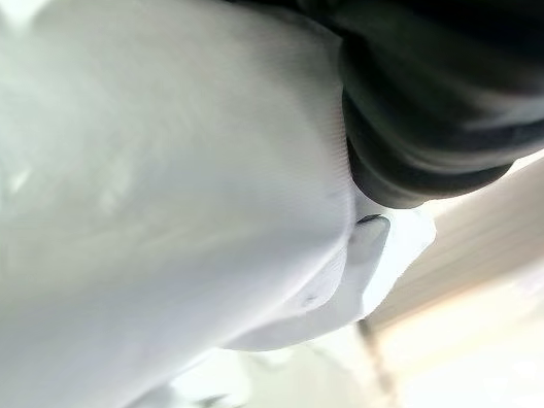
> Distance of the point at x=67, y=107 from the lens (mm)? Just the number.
81
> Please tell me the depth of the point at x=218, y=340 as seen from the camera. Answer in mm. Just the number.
82
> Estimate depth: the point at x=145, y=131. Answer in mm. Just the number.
77
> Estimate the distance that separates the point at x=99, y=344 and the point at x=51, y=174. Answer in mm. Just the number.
42
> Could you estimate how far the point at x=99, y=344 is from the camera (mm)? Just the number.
74
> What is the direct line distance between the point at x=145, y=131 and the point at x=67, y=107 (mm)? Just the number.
21
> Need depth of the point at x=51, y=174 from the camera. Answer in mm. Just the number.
81
